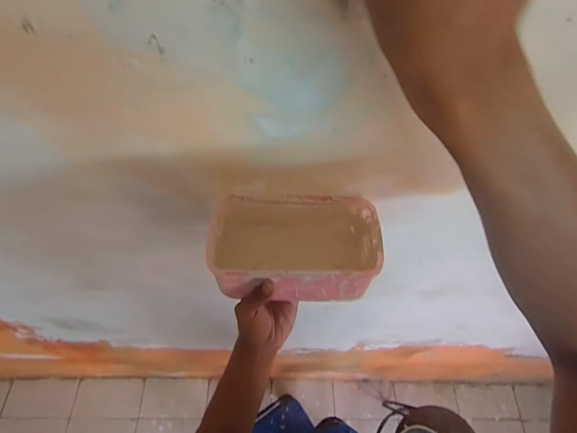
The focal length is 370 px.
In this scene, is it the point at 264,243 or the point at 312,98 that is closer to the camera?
the point at 312,98

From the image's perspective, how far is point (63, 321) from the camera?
37.52 inches

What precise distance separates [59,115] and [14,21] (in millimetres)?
88

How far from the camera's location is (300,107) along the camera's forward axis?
0.317 m

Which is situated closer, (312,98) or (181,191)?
(312,98)

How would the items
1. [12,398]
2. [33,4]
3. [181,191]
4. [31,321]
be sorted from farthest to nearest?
[12,398] > [31,321] > [181,191] > [33,4]

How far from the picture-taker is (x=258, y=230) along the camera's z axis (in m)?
0.471

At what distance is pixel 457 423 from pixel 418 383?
1.923 feet

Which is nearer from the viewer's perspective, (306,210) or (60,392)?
(306,210)

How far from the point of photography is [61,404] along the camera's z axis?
1.696 metres

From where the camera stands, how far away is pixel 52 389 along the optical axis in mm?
1719

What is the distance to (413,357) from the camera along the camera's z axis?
1336 millimetres

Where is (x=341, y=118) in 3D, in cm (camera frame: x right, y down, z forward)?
(4.8, -8.9, 32.7)

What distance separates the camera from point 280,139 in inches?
13.85

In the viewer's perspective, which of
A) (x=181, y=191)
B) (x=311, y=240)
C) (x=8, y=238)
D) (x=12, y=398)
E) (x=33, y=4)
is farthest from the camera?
(x=12, y=398)

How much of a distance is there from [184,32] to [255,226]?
0.256 m

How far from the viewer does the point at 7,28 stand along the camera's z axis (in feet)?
0.847

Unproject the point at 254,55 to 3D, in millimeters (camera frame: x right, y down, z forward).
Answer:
(-26, -124, 277)

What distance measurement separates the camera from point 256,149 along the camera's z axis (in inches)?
14.29

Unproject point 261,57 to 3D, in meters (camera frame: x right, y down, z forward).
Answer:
(-0.021, -0.123, 0.278)

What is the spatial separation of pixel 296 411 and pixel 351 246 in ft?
3.695

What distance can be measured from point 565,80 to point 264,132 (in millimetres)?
250
